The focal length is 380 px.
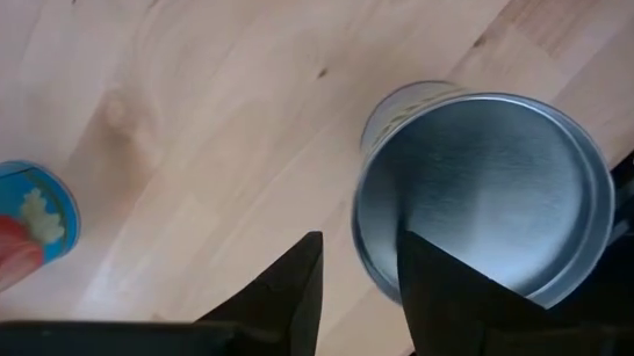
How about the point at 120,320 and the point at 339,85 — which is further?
the point at 120,320

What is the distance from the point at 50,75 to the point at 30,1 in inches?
1.48

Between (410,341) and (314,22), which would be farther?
(410,341)

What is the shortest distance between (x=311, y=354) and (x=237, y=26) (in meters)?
0.163

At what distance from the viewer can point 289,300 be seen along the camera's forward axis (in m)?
0.065

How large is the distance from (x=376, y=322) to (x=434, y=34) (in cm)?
17.3

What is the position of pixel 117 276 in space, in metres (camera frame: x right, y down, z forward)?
(-0.130, 0.064, 0.245)

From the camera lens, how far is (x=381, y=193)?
10.9 cm

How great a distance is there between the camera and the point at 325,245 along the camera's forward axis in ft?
0.734

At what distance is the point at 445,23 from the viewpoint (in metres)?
0.181

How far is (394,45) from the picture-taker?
0.186 metres

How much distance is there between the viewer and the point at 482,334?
0.058m

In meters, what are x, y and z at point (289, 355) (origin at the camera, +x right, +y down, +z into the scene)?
(-0.004, 0.028, 0.060)

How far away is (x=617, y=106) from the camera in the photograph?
185 millimetres

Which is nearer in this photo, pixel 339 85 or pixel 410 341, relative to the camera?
pixel 339 85

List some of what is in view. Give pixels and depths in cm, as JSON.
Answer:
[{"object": "blue-labelled can", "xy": [1, 223], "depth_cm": 18.8}]

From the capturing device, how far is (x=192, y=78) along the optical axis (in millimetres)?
201

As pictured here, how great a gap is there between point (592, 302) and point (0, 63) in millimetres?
355
